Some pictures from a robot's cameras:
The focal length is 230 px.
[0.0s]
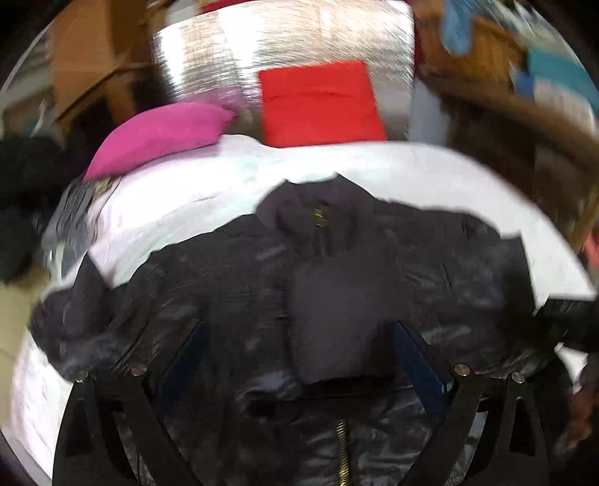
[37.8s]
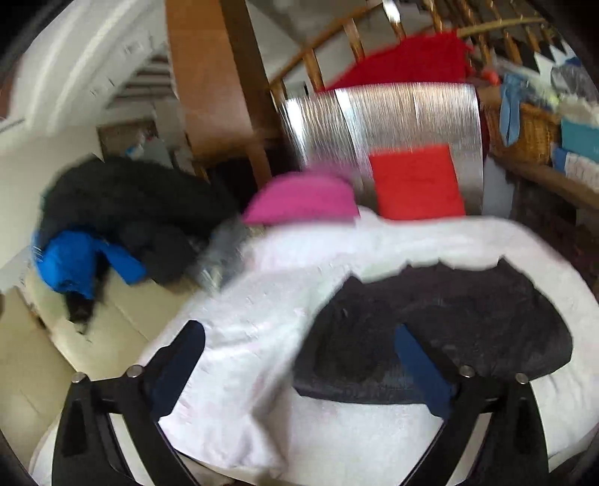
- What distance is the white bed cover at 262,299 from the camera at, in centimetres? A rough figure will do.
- approx. 60 centimetres
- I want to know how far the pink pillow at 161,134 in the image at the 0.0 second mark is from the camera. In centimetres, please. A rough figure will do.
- approx. 42 centimetres
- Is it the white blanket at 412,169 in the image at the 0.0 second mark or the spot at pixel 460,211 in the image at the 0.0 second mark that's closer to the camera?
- the spot at pixel 460,211 in the image at the 0.0 second mark
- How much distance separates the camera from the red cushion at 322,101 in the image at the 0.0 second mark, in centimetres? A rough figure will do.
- approx. 65 centimetres
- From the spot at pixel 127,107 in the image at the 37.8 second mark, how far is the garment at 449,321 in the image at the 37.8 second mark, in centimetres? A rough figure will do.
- approx. 501 centimetres
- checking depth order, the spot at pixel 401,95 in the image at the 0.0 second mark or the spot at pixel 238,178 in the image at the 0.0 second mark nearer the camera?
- the spot at pixel 238,178 in the image at the 0.0 second mark
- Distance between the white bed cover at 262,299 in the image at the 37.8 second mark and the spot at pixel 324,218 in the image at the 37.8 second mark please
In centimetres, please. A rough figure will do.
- approx. 35 centimetres
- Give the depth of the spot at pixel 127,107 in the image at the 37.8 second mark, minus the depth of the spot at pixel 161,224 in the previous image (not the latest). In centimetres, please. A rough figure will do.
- 225 centimetres
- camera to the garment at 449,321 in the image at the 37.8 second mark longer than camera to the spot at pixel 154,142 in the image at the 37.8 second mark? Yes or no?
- no
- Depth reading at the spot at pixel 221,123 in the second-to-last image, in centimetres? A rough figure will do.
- approx. 50 centimetres
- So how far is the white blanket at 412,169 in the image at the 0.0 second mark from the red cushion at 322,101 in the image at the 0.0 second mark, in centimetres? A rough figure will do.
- approx. 41 centimetres
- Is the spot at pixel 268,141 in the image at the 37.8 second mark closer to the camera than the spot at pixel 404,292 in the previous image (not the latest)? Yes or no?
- no
